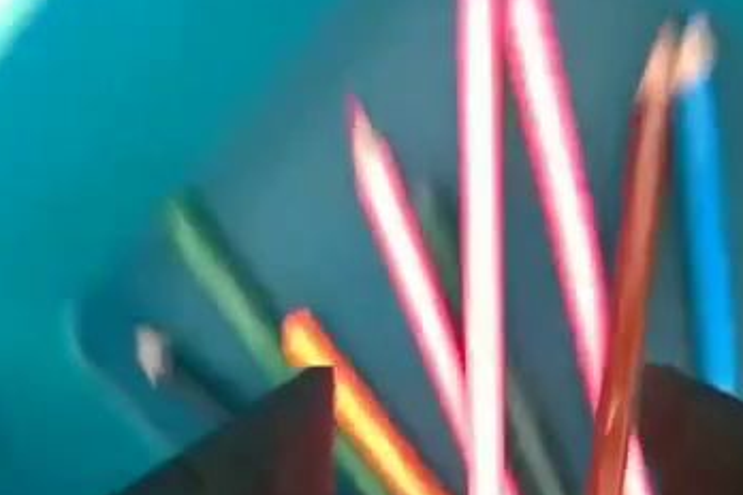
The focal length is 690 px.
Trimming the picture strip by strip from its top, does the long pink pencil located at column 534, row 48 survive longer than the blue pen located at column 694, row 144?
No
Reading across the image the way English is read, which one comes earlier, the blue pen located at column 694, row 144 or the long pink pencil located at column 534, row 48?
The long pink pencil
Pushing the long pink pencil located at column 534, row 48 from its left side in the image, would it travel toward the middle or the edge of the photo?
The edge
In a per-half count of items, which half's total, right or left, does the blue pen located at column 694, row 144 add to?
Right
